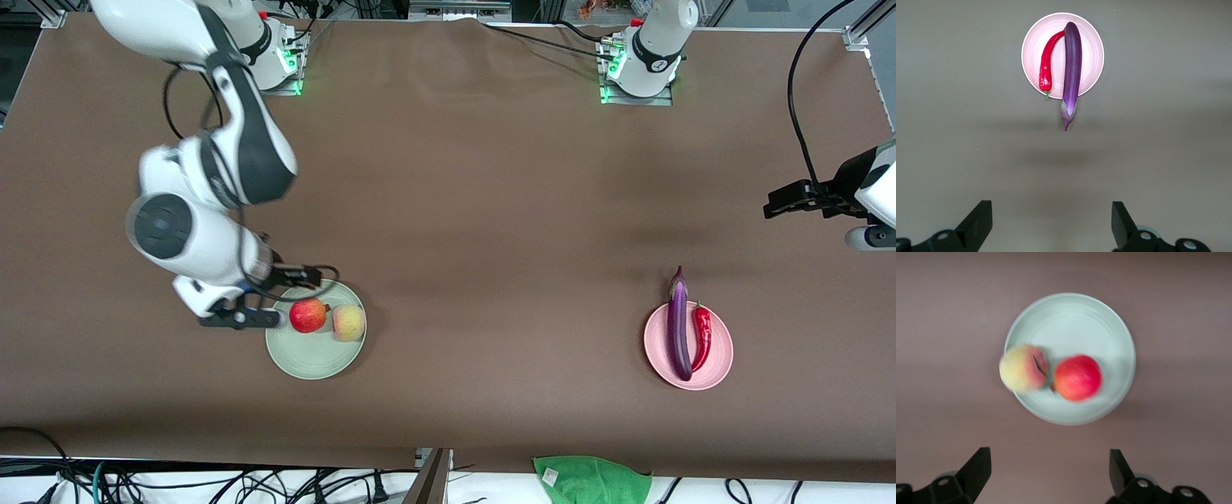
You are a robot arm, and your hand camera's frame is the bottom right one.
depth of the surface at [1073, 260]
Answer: That's 346 mm.
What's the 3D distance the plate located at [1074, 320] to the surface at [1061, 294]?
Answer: I get 50 mm.
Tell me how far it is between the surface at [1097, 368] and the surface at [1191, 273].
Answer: That's roughly 229 mm.
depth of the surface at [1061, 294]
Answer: Somewhere near 332 mm.
